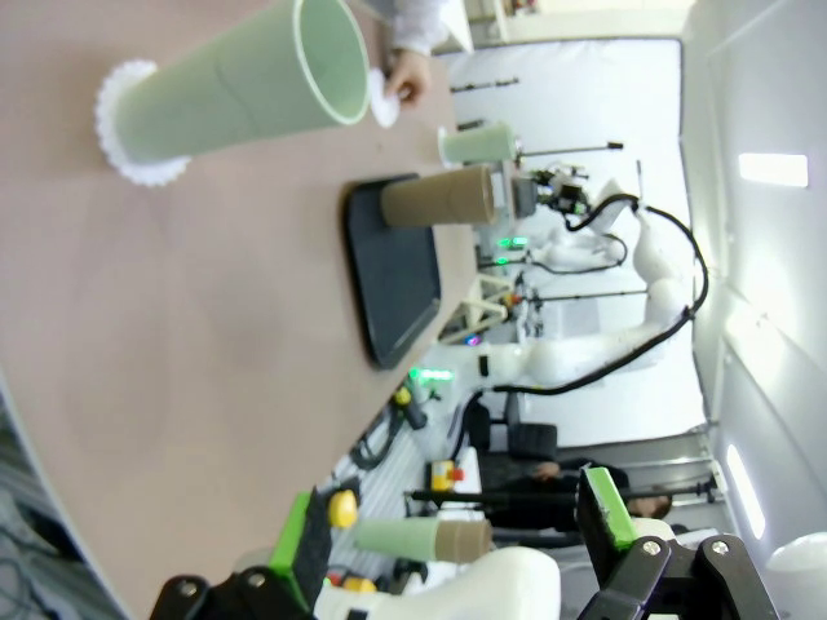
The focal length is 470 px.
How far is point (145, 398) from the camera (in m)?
0.299
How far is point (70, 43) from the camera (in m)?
0.221
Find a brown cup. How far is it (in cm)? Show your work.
Pixel: (458, 196)
Edge pixels: (436, 176), (438, 224)
Apparent span = sqrt((438 - 436)^2 + (224 - 176)^2) = 48 px
Actual span: about 6.1 cm
Distance = focal length * actual span / apparent span = 470 * 6.1 / 48 = 59.7 cm
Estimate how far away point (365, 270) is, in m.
0.609
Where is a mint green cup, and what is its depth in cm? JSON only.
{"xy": [282, 74], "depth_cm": 20.1}
